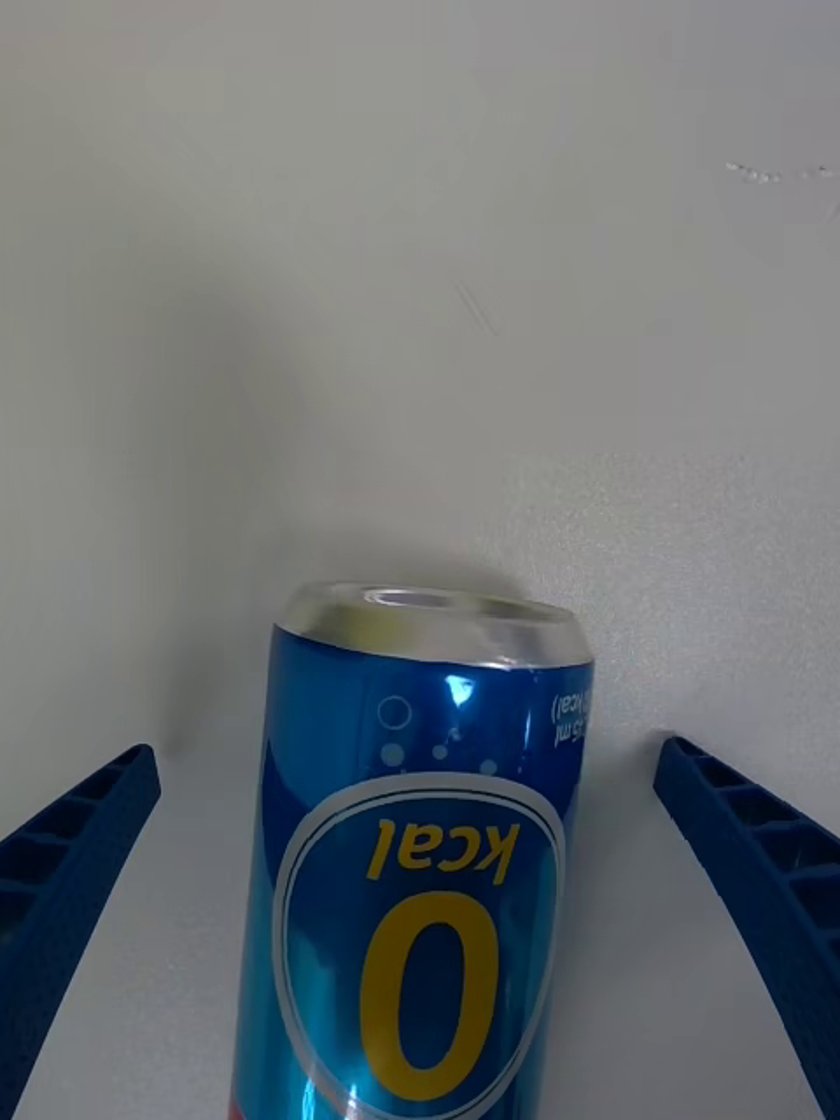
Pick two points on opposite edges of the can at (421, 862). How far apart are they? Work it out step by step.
Real span ≈ 4.6 cm
Endpoints: (254, 848), (562, 875)
Span in the image = √((562 − 254)² + (875 − 848)²) = 309 px
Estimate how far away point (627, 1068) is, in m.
0.131
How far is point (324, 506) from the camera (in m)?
0.139
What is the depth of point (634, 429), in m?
0.132
